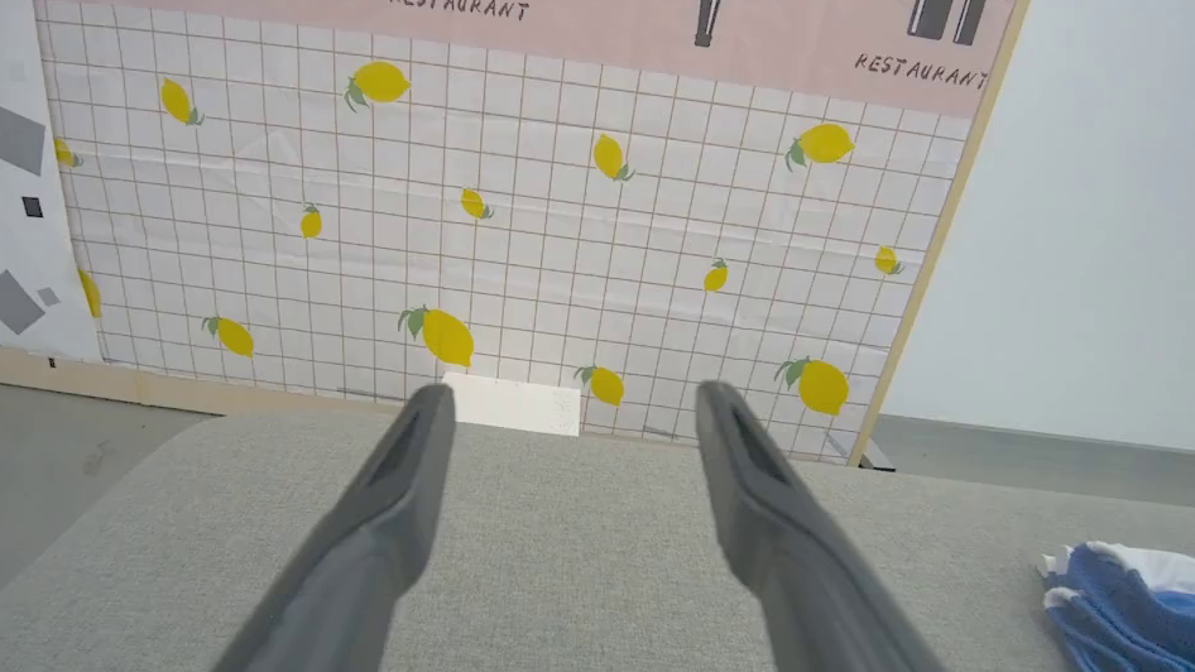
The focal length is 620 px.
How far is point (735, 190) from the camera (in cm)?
83.0
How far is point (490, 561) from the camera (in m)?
0.33
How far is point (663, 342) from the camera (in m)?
0.93
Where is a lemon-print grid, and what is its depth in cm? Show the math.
Location: (569, 276)
Edge pixels: (63, 178), (911, 287)
Apparent size = √((911 − 63)² + (287 − 178)²) = 855 px
Physical size ≈ 122.7 cm
Distance from the camera = focal length × physical size ÷ apparent size = 620 × 122.7 ÷ 855 = 89.0 cm
